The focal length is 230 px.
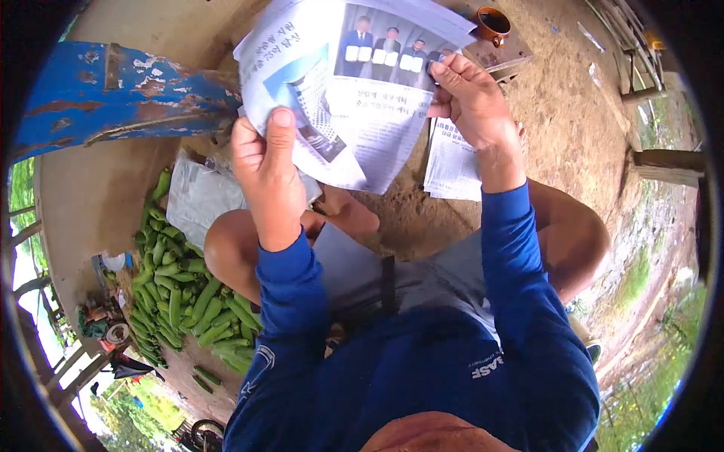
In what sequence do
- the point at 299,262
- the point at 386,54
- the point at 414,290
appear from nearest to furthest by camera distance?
the point at 386,54 → the point at 299,262 → the point at 414,290

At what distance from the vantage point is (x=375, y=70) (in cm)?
21.6

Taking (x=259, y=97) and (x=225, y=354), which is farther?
(x=225, y=354)

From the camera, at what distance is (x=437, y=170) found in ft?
2.197

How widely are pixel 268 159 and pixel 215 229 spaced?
201mm

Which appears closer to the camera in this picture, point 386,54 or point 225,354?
point 386,54

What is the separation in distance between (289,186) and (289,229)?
2.08 inches

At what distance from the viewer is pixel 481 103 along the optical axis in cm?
20.4

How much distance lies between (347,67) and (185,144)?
814mm

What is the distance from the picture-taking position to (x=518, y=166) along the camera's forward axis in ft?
0.782

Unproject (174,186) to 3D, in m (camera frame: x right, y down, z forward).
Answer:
(-0.740, -0.173, 0.686)

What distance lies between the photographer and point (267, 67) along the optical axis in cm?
14.9

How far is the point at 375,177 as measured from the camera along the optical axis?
294mm

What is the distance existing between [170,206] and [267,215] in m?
0.862

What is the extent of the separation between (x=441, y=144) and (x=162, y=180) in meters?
1.090

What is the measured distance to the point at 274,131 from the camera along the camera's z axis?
182 mm

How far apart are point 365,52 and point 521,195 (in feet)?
0.880

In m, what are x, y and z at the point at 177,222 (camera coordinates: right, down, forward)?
(-0.756, -0.031, 0.728)

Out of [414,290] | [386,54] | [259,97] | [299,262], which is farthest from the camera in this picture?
[414,290]

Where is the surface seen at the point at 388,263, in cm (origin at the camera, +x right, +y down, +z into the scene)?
(5.0, 6.3, 43.8)

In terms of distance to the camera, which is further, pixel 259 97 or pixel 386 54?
pixel 386 54

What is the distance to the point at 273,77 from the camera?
0.155 meters

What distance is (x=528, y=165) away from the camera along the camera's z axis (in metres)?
0.626
